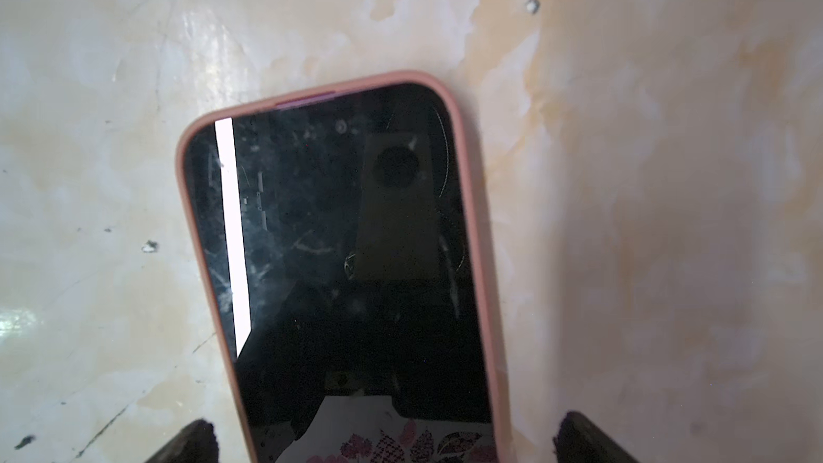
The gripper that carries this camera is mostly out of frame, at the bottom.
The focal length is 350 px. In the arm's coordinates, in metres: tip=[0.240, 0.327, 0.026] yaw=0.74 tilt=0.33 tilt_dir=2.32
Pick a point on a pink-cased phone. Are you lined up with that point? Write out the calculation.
Pink-cased phone: pixel (376, 80)
Where the gripper would land: (380, 416)
Gap right in the picture ≈ -0.001 m
Gap up in the picture ≈ 0.085 m
Picture right, in the arm's axes = (cos(yaw), sin(yaw)) = (cos(0.74), sin(0.74)) = (0.738, 0.674)
Picture up, in the arm's axes = (-sin(yaw), cos(yaw)) = (-0.674, 0.738)
Move = gap right * picture right + gap up * picture up = -0.001 * (0.738, 0.674) + 0.085 * (-0.674, 0.738) = (-0.058, 0.062) m
Goal = tip + move = (0.240, 0.327) + (-0.058, 0.062) = (0.182, 0.389) m
Distance to move = sqrt((-0.058)^2 + 0.062^2) = 0.085 m
Lined up (within 0.02 m)? 0.085 >= 0.02, so no
